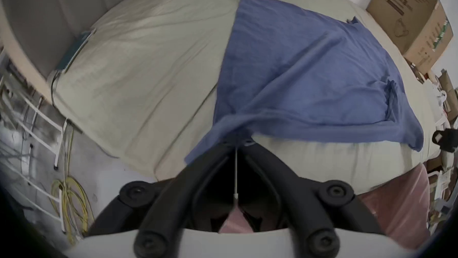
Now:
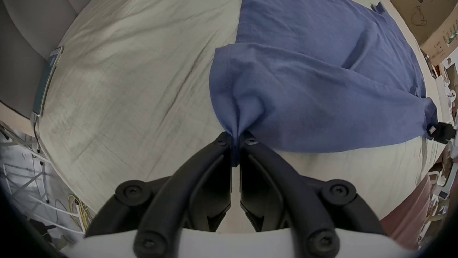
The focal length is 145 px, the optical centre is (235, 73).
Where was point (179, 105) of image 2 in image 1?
[192, 61]
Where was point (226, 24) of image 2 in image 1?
[225, 25]
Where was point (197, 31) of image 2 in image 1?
[206, 27]
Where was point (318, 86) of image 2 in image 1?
[283, 59]
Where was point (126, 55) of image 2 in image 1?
[156, 36]
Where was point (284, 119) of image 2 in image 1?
[258, 73]
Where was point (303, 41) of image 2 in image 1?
[275, 37]
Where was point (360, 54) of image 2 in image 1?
[324, 48]
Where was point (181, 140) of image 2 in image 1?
[190, 79]
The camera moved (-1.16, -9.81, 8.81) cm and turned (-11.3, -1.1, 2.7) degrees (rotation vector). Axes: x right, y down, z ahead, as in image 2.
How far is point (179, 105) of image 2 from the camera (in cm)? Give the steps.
Match in image 1: (192, 61)
Lens distortion: small
With the camera's turn undone = (192, 61) rotated by (11.3, 1.1, -2.7) degrees = (192, 34)
Disparity in y = 34 - 105 = -71 px
Pixels from centre = 34 - 73 = -39 px
Depth = (focal length × move down - pixels from centre × move ahead) / disparity = (145 × (-9.81) - (-39) × 8.81) / (-71) = (-1422.45 - (-343.59)) / (-71) = -1078.86 / (-71) = 15.2 cm
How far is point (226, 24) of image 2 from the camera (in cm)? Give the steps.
Match in image 1: (225, 25)
Lens distortion: small
With the camera's turn undone = (225, 25) rotated by (11.3, 1.1, -2.7) degrees = (224, -9)
Disparity in y = -9 - 24 = -33 px
Pixels from centre = -9 - 73 = -82 px
Depth = (focal length × move down - pixels from centre × move ahead) / disparity = (145 × (-9.81) - (-82) × 8.81) / (-33) = (-1422.45 - (-722.42)) / (-33) = -700.03 / (-33) = 21.2 cm
